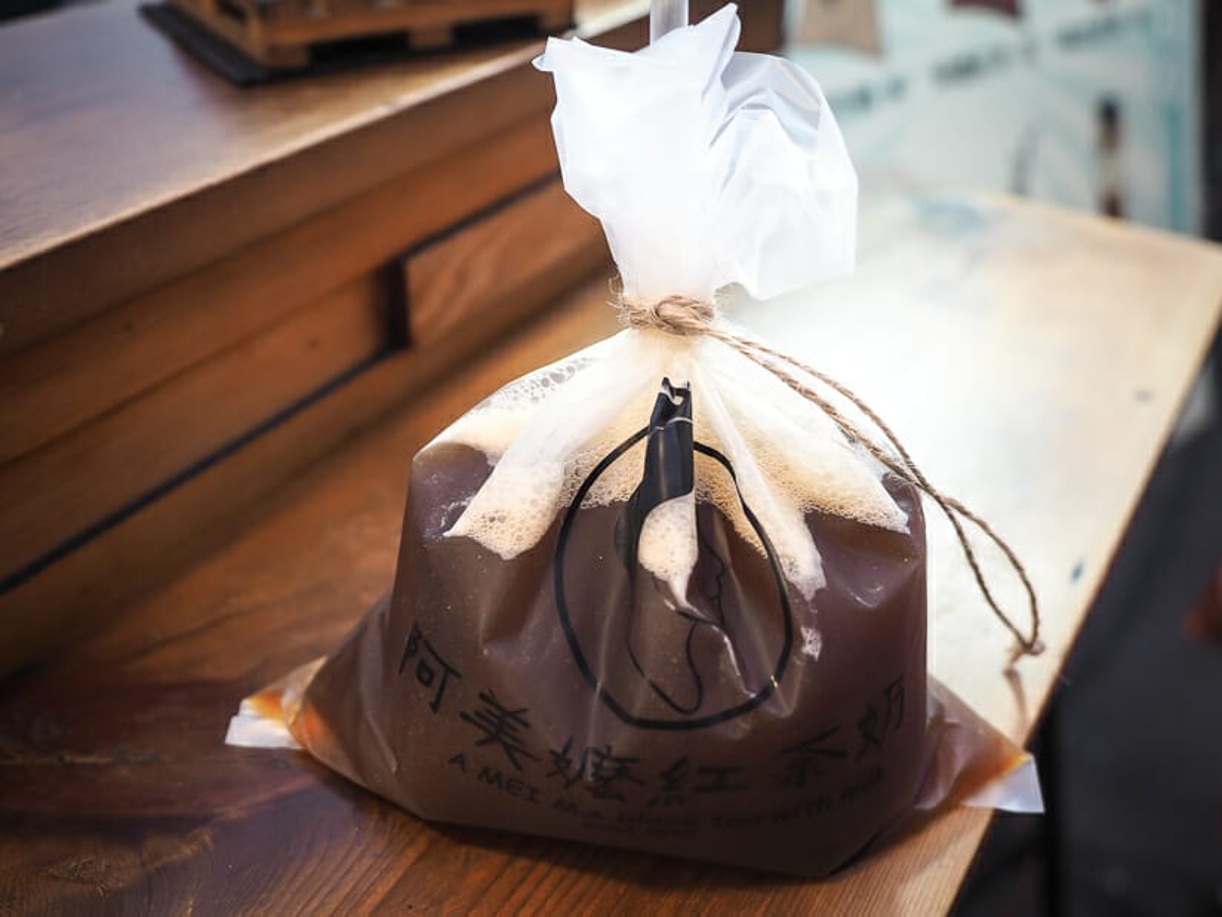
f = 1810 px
Before I go further, how long is the plastic bag at pixel (662,534)? Give it in centimetres. No need to be exact.
About 22 cm.

